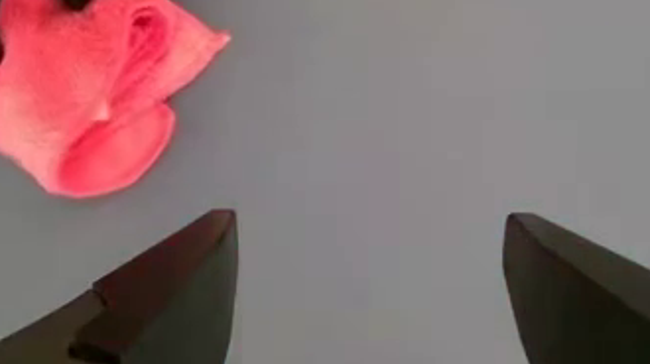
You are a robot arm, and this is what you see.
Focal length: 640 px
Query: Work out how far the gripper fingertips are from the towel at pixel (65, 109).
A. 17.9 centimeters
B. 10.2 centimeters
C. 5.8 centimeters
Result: A
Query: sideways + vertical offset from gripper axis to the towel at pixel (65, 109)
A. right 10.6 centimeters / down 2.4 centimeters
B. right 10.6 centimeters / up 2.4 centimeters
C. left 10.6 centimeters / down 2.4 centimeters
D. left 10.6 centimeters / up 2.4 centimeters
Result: C
